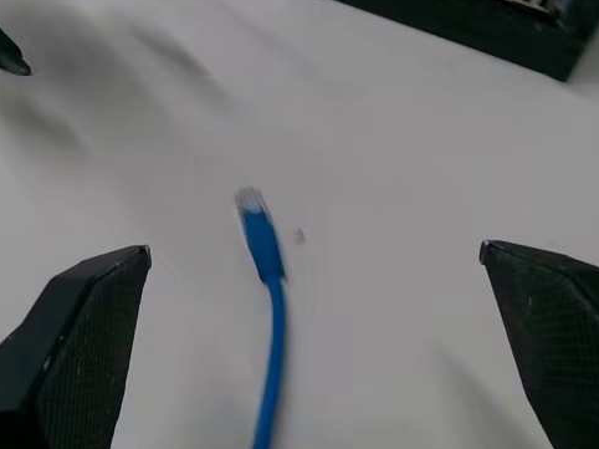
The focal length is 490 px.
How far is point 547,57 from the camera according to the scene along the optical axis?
27.1 cm

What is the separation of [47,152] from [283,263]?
12.3 cm

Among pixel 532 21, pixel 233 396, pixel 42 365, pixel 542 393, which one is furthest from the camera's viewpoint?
pixel 532 21

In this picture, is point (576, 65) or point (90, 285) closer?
point (90, 285)

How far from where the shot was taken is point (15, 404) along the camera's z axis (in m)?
0.054

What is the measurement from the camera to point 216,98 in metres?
0.245

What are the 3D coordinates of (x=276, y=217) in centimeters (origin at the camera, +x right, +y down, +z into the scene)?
(-1.0, -0.3, 20.0)

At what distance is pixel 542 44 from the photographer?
26.9cm

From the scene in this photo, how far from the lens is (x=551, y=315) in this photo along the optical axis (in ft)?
0.266

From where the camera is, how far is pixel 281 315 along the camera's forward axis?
169 millimetres

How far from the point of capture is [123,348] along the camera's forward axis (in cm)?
8.5

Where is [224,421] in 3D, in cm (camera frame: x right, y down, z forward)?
(-2.3, 5.9, 14.6)

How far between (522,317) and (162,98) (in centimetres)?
20.4

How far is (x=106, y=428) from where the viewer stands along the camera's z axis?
0.247 feet

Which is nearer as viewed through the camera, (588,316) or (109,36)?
(588,316)

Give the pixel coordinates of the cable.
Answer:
[262, 258]

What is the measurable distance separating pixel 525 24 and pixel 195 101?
18.1 cm

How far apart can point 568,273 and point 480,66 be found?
0.739 ft
